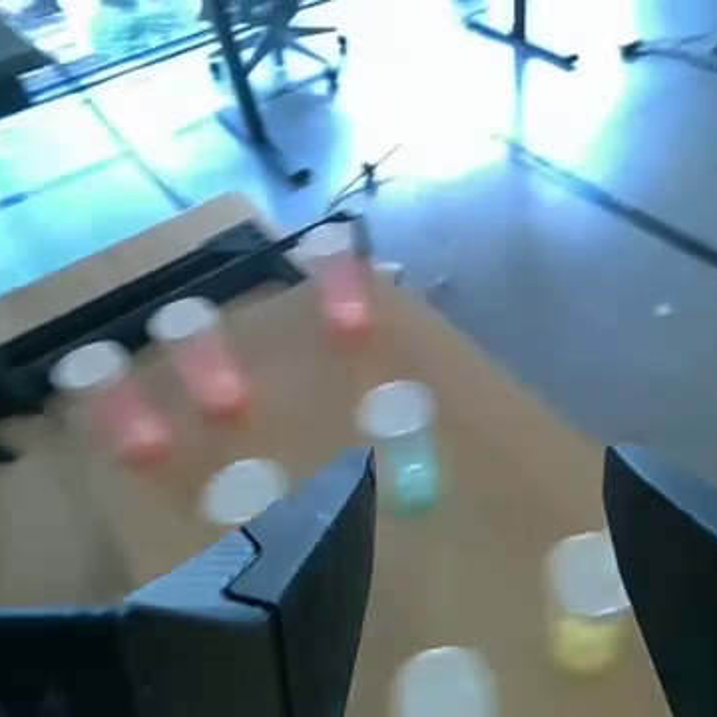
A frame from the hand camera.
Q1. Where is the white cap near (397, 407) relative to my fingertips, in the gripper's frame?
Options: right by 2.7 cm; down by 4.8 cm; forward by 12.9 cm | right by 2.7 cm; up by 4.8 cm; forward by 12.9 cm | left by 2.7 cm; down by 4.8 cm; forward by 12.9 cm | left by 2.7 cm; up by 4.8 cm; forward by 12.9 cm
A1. left by 2.7 cm; down by 4.8 cm; forward by 12.9 cm

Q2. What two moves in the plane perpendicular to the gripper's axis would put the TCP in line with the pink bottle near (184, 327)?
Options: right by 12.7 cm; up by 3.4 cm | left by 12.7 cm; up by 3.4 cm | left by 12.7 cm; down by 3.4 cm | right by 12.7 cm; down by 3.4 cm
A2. left by 12.7 cm; down by 3.4 cm

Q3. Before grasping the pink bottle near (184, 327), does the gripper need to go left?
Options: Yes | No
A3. Yes

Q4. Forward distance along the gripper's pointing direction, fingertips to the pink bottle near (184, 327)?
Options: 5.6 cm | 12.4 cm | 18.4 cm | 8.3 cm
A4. 18.4 cm

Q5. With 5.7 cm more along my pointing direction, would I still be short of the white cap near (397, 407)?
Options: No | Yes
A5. Yes

